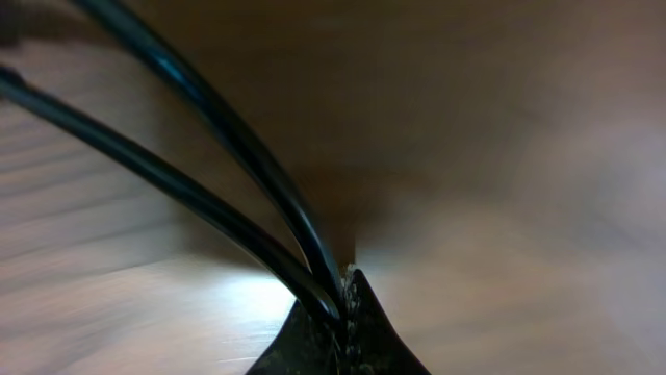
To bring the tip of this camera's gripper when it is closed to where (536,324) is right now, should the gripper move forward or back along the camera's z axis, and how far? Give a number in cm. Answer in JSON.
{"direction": "forward", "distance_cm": 2.0}

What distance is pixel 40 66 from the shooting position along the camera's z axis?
0.245ft

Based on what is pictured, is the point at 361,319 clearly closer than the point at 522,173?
Yes

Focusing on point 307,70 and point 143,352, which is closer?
point 307,70

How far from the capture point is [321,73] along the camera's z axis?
0.08 metres

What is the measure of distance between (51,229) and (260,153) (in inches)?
2.37

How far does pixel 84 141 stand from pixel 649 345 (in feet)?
0.63

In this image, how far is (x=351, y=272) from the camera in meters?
0.10

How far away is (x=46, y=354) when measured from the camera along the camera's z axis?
10.3cm

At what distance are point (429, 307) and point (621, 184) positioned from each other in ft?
0.22

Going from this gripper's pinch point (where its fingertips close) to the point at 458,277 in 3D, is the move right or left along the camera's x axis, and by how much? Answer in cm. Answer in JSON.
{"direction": "right", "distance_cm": 4.0}

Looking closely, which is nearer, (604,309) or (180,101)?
(180,101)

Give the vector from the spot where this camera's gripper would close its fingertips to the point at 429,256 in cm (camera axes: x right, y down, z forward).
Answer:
(3.0, -1.4, 0.6)

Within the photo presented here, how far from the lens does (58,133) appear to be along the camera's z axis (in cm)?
8.0

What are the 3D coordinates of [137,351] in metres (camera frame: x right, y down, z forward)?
(-0.061, 0.052, 0.105)

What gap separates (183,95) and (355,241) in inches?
2.29

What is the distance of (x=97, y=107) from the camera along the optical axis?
0.08m

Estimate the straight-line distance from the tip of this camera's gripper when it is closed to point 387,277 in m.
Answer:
0.02

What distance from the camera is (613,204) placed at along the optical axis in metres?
0.10

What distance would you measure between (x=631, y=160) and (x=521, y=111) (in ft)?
0.12

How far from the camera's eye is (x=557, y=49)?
0.08m

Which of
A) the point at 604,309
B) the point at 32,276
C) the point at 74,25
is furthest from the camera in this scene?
the point at 604,309

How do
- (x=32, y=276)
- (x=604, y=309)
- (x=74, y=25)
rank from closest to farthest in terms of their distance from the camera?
(x=74, y=25), (x=32, y=276), (x=604, y=309)

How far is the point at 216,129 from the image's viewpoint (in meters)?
0.08

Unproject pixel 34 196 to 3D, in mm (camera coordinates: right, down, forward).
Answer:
(-75, 3, 85)

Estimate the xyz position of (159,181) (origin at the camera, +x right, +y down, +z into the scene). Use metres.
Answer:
(-0.041, -0.001, 0.081)

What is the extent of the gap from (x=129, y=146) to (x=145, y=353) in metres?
0.07
